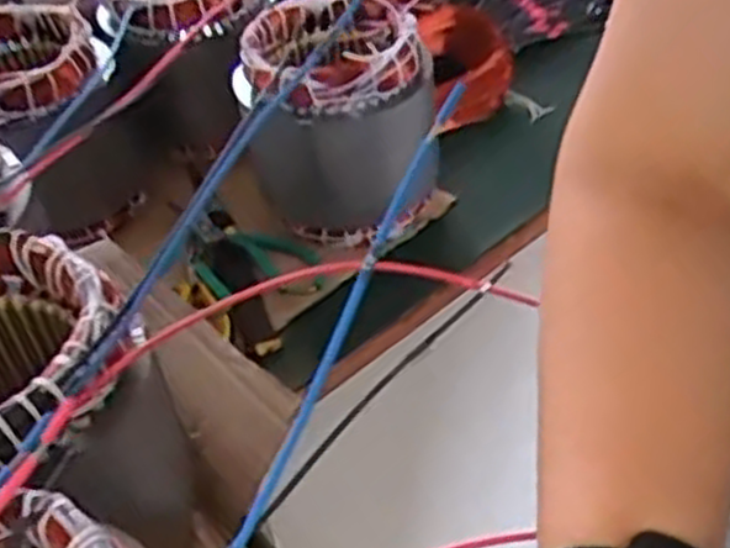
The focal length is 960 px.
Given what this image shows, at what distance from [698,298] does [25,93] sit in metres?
0.593

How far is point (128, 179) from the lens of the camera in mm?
866

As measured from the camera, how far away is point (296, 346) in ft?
2.462

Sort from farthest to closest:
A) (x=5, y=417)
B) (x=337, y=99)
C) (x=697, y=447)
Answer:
(x=337, y=99), (x=5, y=417), (x=697, y=447)

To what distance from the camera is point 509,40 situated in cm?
102.7

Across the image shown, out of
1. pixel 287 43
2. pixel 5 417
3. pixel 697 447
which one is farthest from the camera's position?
pixel 287 43

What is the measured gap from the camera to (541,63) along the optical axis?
1010 mm

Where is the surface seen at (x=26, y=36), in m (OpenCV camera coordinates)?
(-0.288, -0.202, 0.875)

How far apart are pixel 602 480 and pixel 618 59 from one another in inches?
5.72

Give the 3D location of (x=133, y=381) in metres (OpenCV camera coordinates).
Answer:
(-0.102, 0.049, 0.434)

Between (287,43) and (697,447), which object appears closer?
(697,447)

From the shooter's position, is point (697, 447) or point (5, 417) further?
point (5, 417)

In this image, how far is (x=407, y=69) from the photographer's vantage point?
2.440 ft

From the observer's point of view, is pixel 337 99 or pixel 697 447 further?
pixel 337 99

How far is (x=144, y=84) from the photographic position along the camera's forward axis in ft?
2.021

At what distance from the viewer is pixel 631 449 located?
1.033ft

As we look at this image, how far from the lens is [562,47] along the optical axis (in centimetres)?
102.9

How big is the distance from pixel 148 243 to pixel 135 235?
0.018 meters

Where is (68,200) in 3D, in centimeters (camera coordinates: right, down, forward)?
(-23.8, -5.8, 80.9)

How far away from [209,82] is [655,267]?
651 mm

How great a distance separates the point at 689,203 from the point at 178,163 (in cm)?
67.5

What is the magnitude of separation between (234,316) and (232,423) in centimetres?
21.2

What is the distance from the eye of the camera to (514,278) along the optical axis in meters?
0.835
